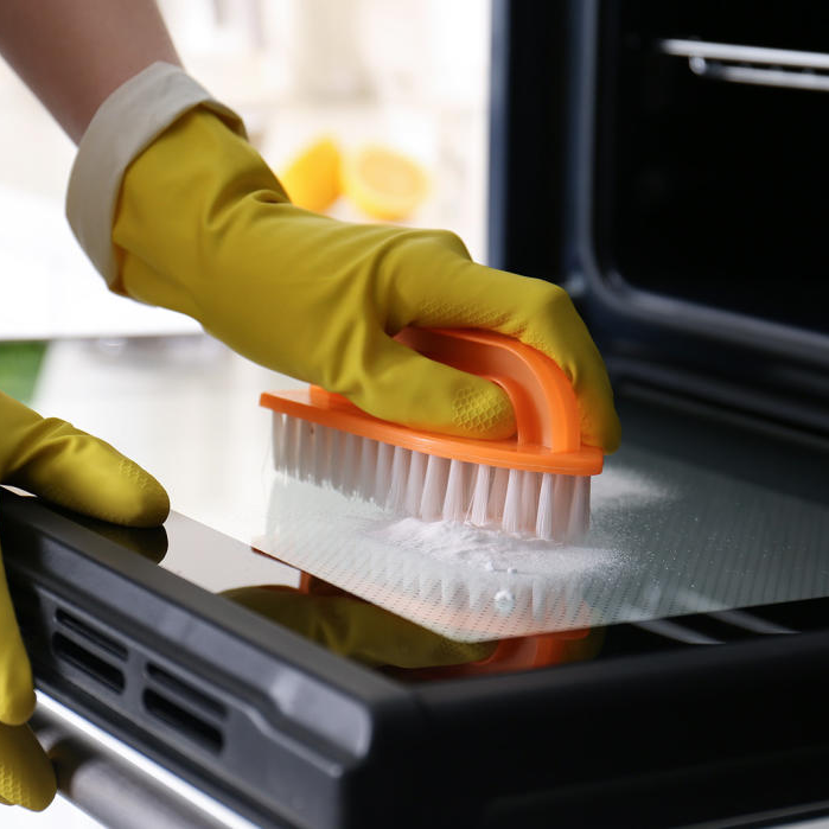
Roughly how long would you say the scrub brush is? Answer: That's around 12.4 cm.
what depth is the scrub brush at Answer: Around 90.7 cm.
